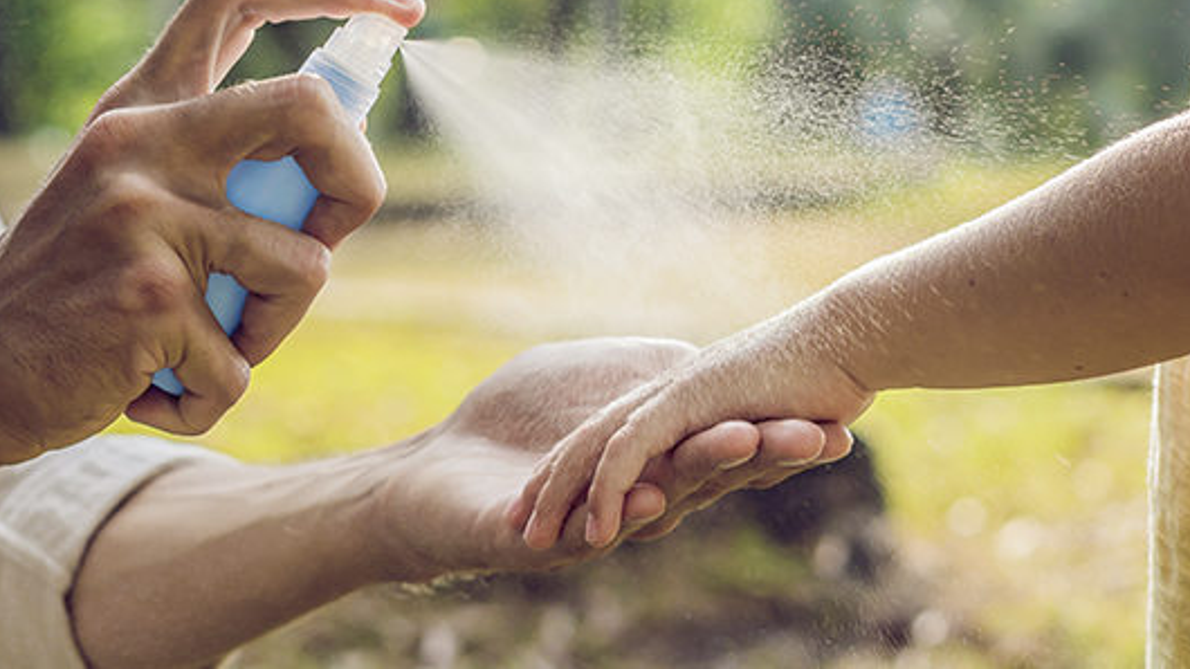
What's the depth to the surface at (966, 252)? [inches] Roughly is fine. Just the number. 29
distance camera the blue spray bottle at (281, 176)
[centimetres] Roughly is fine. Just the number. 74
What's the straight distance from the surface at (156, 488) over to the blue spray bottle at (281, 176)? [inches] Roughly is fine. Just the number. 12
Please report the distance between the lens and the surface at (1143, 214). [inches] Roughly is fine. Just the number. 28
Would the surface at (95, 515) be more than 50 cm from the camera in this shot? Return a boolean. True
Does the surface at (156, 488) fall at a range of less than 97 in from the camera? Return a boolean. True
